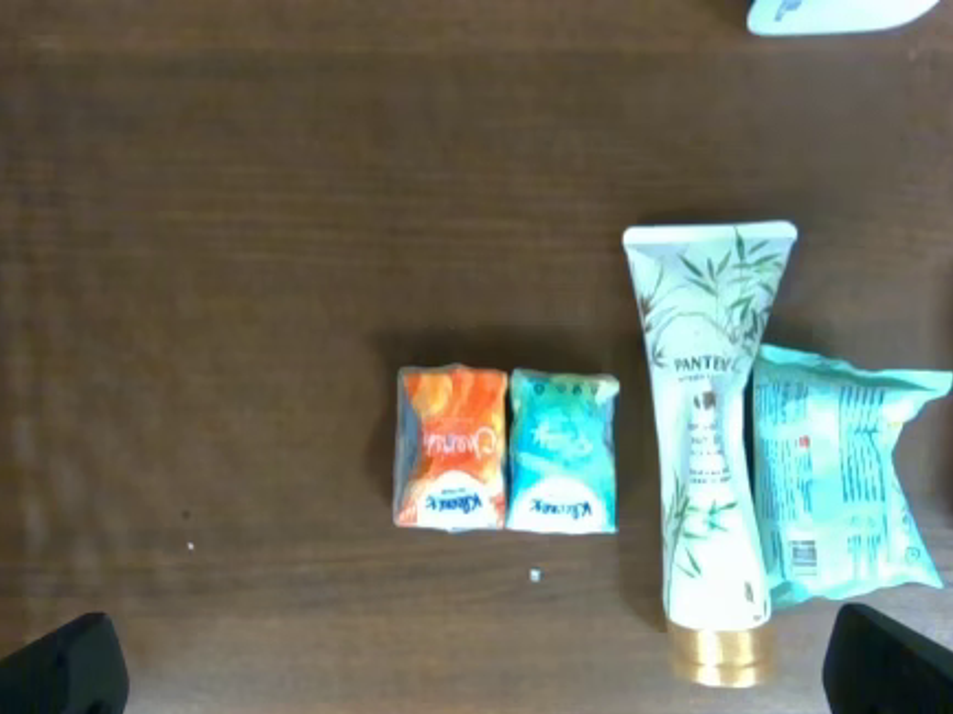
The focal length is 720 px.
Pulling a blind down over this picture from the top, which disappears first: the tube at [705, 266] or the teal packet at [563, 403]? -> the tube
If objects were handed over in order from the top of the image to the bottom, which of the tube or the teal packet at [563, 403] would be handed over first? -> the tube
